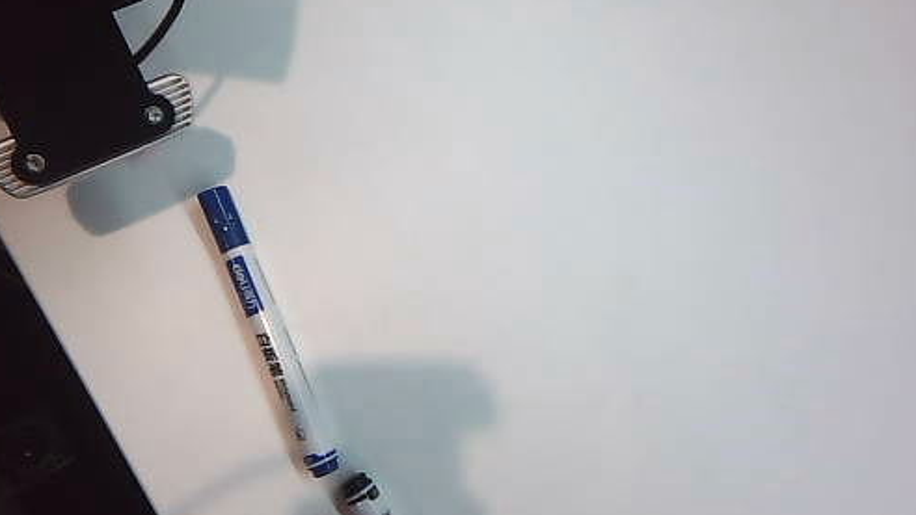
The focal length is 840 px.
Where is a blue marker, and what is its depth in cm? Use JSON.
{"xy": [319, 456], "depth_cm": 38.7}
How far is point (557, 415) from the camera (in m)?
0.420
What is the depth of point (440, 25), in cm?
45.0
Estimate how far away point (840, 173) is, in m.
0.463
